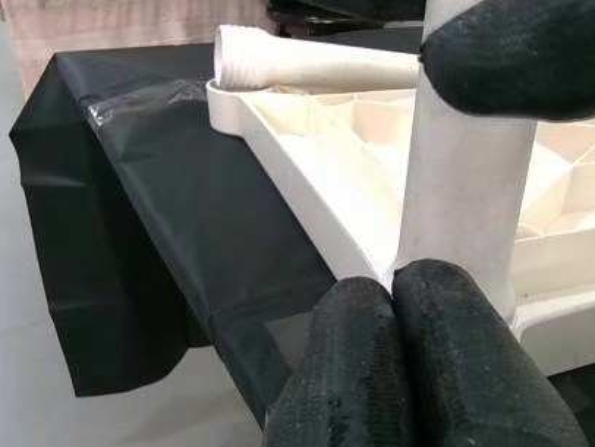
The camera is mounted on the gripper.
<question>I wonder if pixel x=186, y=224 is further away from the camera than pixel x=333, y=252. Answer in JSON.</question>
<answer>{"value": true}</answer>
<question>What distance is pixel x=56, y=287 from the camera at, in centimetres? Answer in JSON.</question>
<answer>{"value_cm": 84.3}</answer>
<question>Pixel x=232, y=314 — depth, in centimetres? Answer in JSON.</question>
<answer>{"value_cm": 29.0}</answer>
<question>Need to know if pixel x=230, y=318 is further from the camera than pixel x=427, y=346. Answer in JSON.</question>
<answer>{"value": true}</answer>
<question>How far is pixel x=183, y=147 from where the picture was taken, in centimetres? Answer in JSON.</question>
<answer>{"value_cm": 47.1}</answer>
